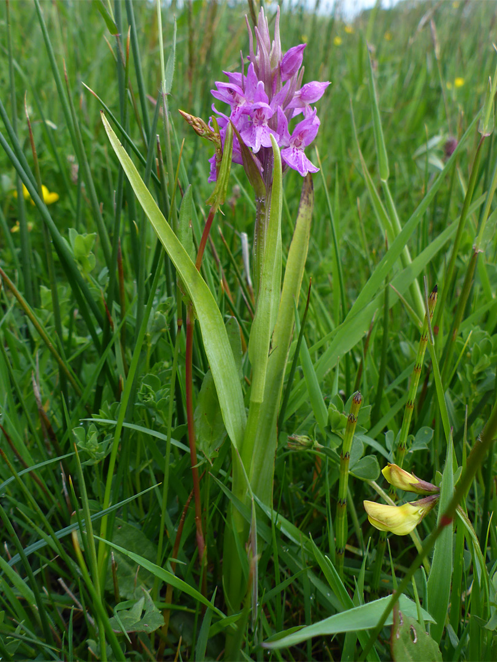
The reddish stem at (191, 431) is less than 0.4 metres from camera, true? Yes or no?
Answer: yes
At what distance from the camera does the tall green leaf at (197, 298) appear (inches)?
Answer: Somewhere near 6.9 inches.
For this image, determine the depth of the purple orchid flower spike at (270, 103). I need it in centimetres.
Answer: Maybe 19.0 centimetres.
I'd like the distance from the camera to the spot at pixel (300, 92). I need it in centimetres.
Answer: It's 19.6 centimetres away.
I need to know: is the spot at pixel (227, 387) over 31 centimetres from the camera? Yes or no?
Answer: no
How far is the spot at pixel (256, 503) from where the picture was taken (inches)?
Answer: Roughly 7.5 inches.
